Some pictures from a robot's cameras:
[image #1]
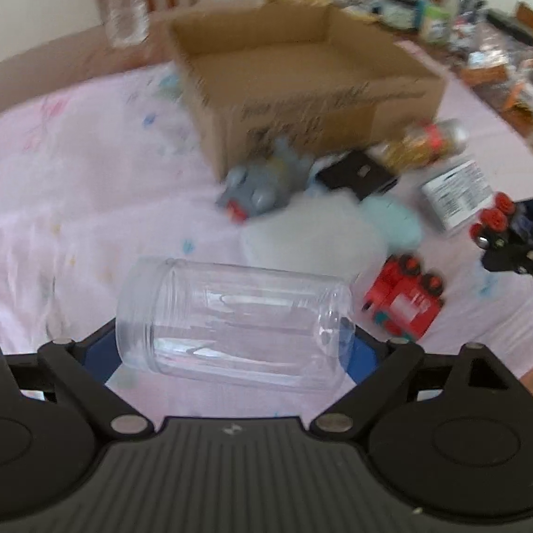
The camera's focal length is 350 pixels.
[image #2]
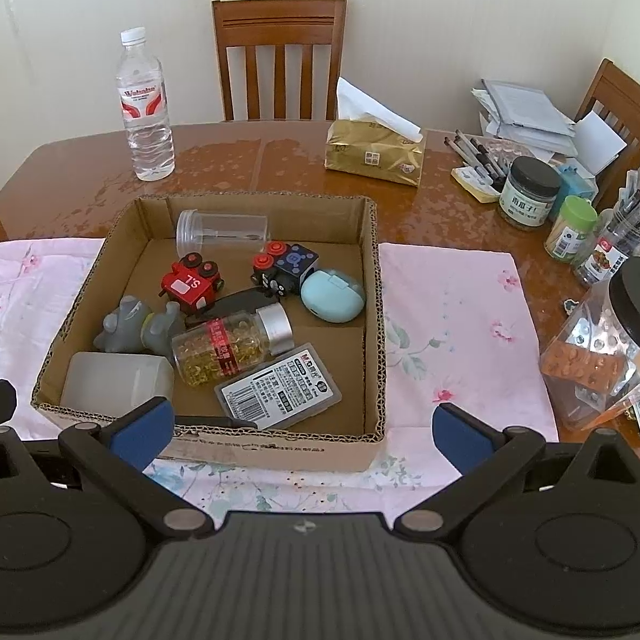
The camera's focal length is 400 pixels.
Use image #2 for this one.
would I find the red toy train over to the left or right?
Left.
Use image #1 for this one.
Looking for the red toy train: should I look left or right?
Right.
